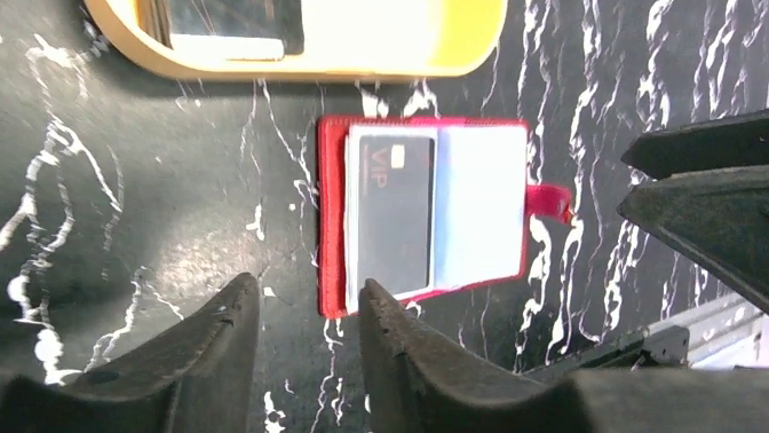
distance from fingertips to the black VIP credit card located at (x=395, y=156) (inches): 5
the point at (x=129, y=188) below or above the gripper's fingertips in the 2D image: above
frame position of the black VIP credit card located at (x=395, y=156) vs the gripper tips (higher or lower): higher
